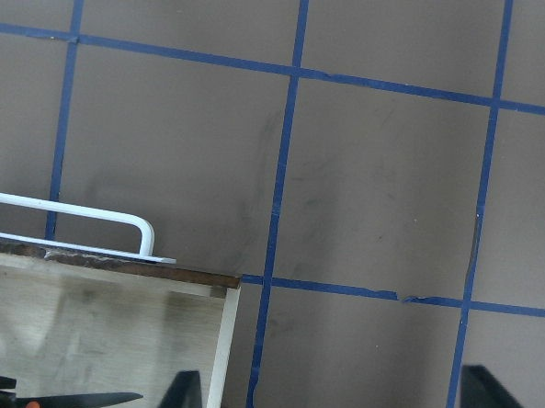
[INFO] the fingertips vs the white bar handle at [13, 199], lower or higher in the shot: lower
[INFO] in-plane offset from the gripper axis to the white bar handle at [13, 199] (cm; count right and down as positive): (-23.6, -5.9)
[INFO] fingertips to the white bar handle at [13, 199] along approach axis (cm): 18.2
